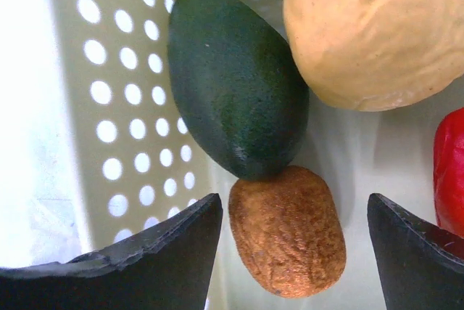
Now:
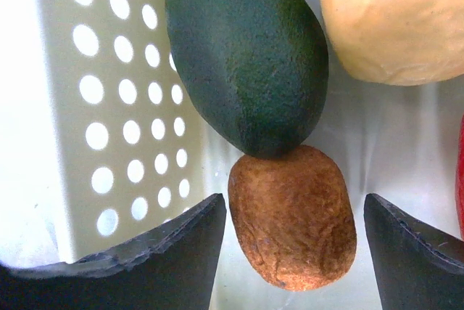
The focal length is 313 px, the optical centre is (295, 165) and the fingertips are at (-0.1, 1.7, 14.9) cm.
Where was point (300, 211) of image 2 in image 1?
[288, 226]
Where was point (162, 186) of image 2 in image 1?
[171, 206]
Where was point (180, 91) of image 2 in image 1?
[184, 124]
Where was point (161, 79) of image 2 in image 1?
[166, 114]
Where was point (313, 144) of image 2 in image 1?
[302, 163]
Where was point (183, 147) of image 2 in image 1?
[190, 171]
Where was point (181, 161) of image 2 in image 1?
[189, 183]
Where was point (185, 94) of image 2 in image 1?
[187, 126]
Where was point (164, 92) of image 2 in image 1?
[170, 125]
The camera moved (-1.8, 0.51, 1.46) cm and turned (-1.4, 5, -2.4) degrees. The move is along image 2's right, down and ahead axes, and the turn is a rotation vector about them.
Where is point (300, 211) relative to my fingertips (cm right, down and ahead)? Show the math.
Match in image 1: (288, 226)
Lens distortion: small
Without the rotation = (288, 226) rotated by (1.4, -5, 2.4) degrees = (258, 218)
Shift in x = 258 - 300 = -42 px
Pixels from centre = 258 - 295 = -37 px
Depth = (focal length * move right - pixels from centre * move ahead) / shift = (313 * (-1.8) - (-37) * 1.46) / (-42) = (-563.4 - (-54.02)) / (-42) = -509.38 / (-42) = 12.1 cm
Right of the camera = (x - centre x) * depth / focal length = (300 - 295) * 12.1 / 313 = 0.2 cm
Down from the camera = (y - centre y) * depth / focal length = (211 - 165) * 12.1 / 313 = 1.8 cm
From the fingertips = (right, down, depth) - fingertips = (0.2, 1.8, 12.1) - (-0.1, 1.7, 14.9) = (0.3, 0.1, -2.8) cm
Between the fingers? no
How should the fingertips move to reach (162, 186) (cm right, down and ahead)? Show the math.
Match in image 1: (171, 206)
Lens distortion: small
Without the rotation = (171, 206) rotated by (1.4, -5, 2.4) degrees = (137, 194)
Shift in x = 137 - 162 = -25 px
Pixels from centre = 137 - 295 = -158 px
Depth = (focal length * move right - pixels from centre * move ahead) / shift = (313 * (-1.8) - (-158) * 1.46) / (-25) = (-563.4 - (-230.68)) / (-25) = -332.72 / (-25) = 13.3 cm
Right of the camera = (x - centre x) * depth / focal length = (162 - 295) * 13.3 / 313 = -5.7 cm
Down from the camera = (y - centre y) * depth / focal length = (186 - 165) * 13.3 / 313 = 0.9 cm
From the fingertips = (right, down, depth) - fingertips = (-5.7, 0.9, 13.3) - (-0.1, 1.7, 14.9) = (-5.6, -0.8, -1.6) cm
Between the fingers? no
